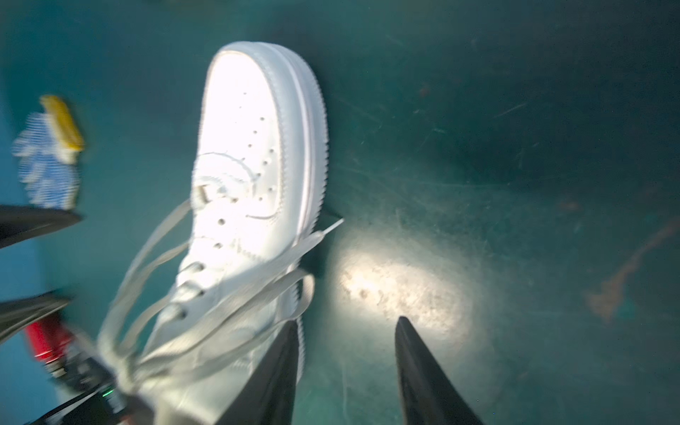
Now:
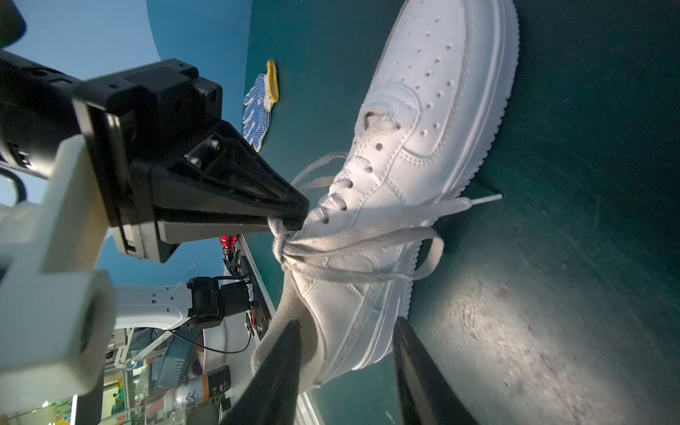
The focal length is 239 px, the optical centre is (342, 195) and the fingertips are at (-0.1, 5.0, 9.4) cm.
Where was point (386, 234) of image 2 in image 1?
[253, 298]
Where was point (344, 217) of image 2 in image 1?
[204, 302]
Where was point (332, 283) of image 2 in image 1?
[211, 376]
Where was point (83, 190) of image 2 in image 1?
out of view
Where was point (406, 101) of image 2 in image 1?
[235, 175]
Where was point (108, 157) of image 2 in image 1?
out of view
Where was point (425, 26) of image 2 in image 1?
[236, 99]
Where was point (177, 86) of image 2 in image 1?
out of view
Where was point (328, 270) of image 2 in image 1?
[201, 368]
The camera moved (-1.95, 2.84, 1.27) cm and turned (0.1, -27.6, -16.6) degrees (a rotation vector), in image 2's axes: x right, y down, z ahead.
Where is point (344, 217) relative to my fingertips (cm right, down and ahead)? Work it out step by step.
Same point in image 1: (204, 302)
Lens distortion: small, but non-square pixels can throw off triangulation
Estimated depth ~ 13.8 cm
Right of the camera = (x - centre x) * depth / focal length = (344 - 342) * 13.8 / 239 = 0.1 cm
Down from the camera = (y - centre y) * depth / focal length = (217 - 195) * 13.8 / 239 = 1.3 cm
From the fingertips = (right, down, depth) - fingertips = (0.1, 1.3, 13.8) - (-0.1, 5.0, 9.4) = (0.2, -3.7, 4.4) cm
Is that point where the fingertips would close? no
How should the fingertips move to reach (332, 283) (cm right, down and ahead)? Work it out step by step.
Same point in image 1: (211, 376)
Lens distortion: small, but non-square pixels can throw off triangulation
Estimated depth ~ 13.9 cm
Right of the camera ~ -0.6 cm
Down from the camera ~ 4.8 cm
From the fingertips = (right, down, depth) - fingertips = (-0.6, 4.8, 13.9) - (-0.1, 5.0, 9.4) = (-0.5, -0.2, 4.5) cm
Is that point where the fingertips would close? no
